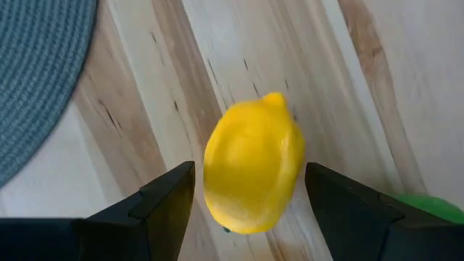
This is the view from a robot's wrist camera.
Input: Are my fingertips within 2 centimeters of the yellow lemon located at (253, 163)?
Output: Yes
